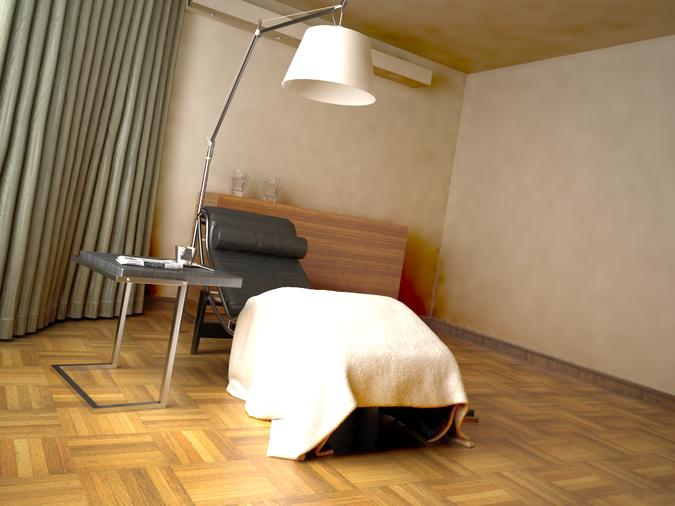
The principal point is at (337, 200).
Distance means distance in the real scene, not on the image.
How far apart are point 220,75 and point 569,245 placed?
2.94 meters

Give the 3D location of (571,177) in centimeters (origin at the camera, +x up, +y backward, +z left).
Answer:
(18, -451, -181)

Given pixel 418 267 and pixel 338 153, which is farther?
pixel 418 267

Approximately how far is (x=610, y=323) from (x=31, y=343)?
361 cm

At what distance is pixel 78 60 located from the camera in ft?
9.90

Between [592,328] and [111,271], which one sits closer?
[111,271]

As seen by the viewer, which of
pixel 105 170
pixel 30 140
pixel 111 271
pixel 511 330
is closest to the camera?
pixel 111 271

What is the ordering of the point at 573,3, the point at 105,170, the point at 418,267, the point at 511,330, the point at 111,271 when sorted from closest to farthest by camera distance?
the point at 111,271, the point at 105,170, the point at 573,3, the point at 511,330, the point at 418,267

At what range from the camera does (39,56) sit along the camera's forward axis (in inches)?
108

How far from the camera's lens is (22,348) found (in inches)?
107

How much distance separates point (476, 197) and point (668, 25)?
6.78ft

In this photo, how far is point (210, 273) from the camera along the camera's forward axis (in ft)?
7.90

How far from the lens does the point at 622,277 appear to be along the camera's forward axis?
4037 mm

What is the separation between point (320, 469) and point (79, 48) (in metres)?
2.38

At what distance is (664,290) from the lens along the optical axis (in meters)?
3.79

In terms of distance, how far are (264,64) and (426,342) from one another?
2907 mm

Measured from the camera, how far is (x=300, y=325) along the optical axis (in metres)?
2.21

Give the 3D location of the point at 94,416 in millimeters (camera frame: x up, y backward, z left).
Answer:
(-758, -2047, 854)

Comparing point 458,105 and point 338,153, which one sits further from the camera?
point 458,105

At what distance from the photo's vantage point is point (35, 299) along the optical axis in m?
2.96

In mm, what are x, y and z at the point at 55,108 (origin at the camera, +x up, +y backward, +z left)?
(461, -2905, 1410)

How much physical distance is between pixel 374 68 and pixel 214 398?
325 centimetres

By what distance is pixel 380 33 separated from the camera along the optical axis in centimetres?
492
